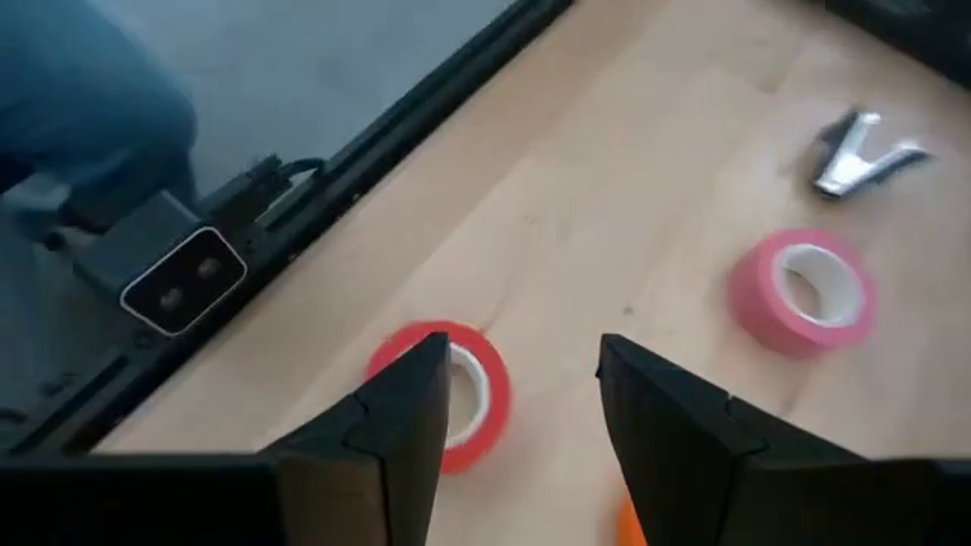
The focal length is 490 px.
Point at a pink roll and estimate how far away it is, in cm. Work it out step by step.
Location: (807, 252)
Endpoints: (760, 340), (848, 252)
Span in pixels = √((848 − 760)² + (340 − 252)²) = 124 px
True span ≈ 6.3 cm
Distance = focal length × true span ÷ span in pixels = 490 × 6.3 ÷ 124 = 24.9 cm
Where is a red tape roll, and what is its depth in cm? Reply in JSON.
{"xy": [471, 445], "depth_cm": 19.5}
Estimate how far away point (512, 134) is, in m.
0.28
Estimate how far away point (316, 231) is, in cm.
24.8
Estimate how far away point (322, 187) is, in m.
0.25
